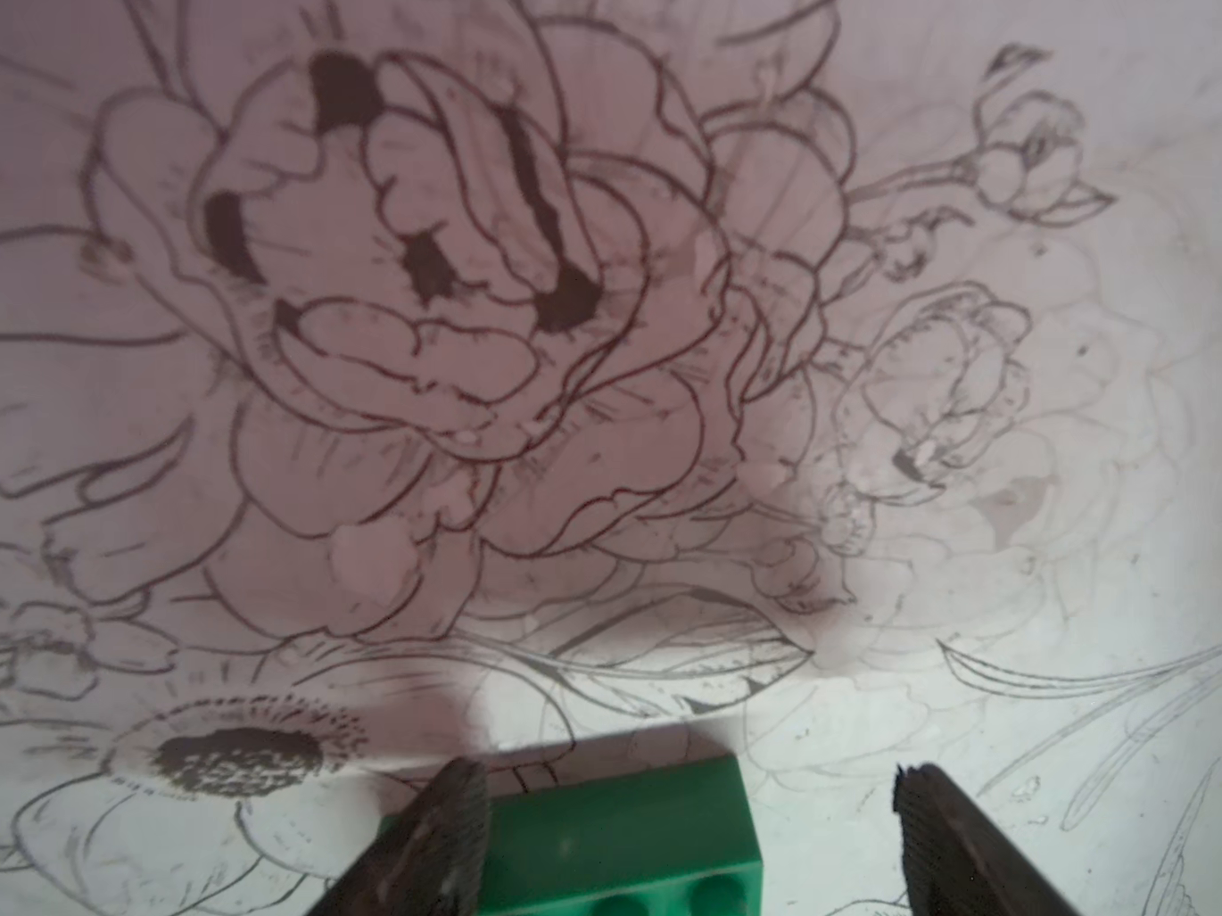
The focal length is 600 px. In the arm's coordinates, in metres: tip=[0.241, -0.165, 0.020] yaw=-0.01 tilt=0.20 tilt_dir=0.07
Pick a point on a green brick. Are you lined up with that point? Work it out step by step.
Green brick: at (621, 867)
Going straight down, the gripper lands at: (685, 721)
Gap right in the image ≈ -0.014 m
Gap up in the image ≈ -0.013 m
Image right, in the arm's axes = (cos(yaw), sin(yaw)) = (cos(-0.01), sin(-0.01)) = (1.000, -0.010)
Image up, in the arm's axes = (-sin(yaw), cos(yaw)) = (0.010, 1.000)
Move = gap right · image right + gap up · image up = -0.014 · (1.000, -0.010) + (-0.013) · (0.010, 1.000) = (-0.014, -0.013) m
Goal = tip + move = (0.241, -0.165) + (-0.014, -0.013) = (0.227, -0.178) m
Length of the move = √((-0.014)² + (-0.013)²) = 0.019 m
Lined up (within 0.02 m)? 0.019 < 0.02, so yes
